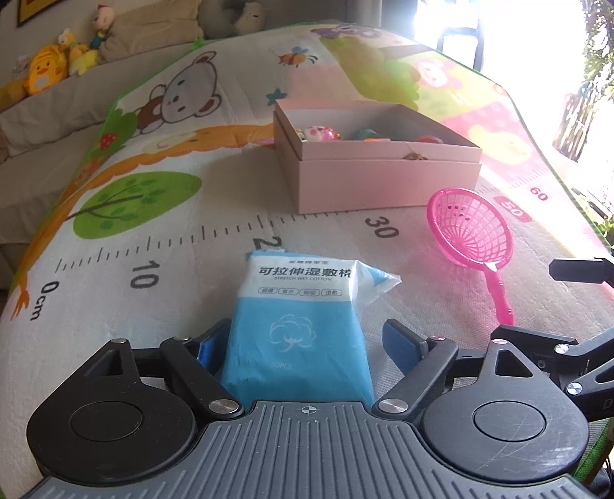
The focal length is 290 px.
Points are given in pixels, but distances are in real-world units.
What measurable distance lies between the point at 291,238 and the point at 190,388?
0.171 metres

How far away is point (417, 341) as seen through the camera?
0.342ft

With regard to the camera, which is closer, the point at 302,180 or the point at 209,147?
the point at 302,180

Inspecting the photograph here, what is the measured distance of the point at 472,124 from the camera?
442 millimetres

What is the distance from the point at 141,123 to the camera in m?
0.585

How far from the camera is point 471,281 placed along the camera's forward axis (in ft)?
0.642

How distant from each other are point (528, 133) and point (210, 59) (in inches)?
28.88

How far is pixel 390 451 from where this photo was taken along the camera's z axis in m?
0.047

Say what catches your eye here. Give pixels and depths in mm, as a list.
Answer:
- play mat (192, 246): 218 mm

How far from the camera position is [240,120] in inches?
20.70

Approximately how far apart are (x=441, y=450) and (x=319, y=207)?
0.222 meters

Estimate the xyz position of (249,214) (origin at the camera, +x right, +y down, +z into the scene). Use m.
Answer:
(-0.053, -0.035, 0.253)

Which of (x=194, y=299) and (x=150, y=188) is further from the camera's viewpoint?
(x=150, y=188)

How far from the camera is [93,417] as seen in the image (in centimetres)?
4.5

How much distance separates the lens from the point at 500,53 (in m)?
1.656

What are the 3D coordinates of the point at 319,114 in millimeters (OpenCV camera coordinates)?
(16, -196, 372)

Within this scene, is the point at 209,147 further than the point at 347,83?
No

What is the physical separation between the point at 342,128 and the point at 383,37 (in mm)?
357
